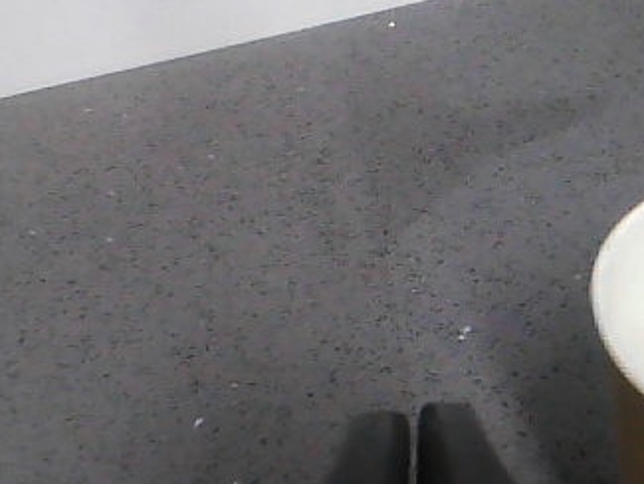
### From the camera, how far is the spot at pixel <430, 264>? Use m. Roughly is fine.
0.41 metres

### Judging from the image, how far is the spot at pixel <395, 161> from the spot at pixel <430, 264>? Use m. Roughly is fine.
0.08 metres

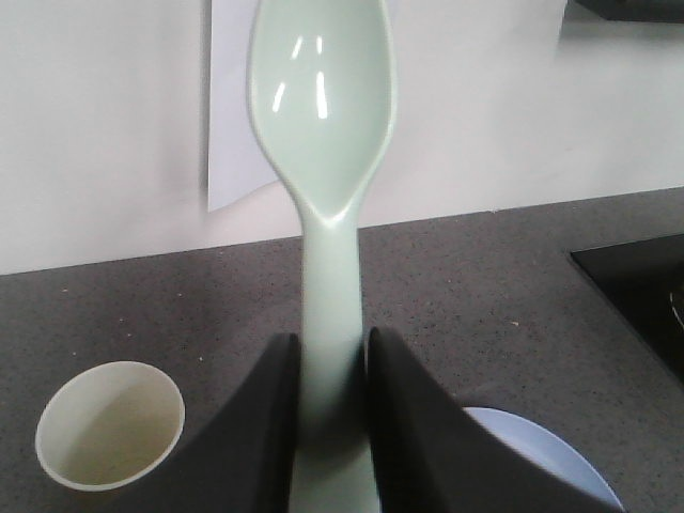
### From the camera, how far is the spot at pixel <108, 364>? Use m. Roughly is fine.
0.38 metres

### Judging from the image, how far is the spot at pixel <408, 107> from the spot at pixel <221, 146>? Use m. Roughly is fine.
0.23 metres

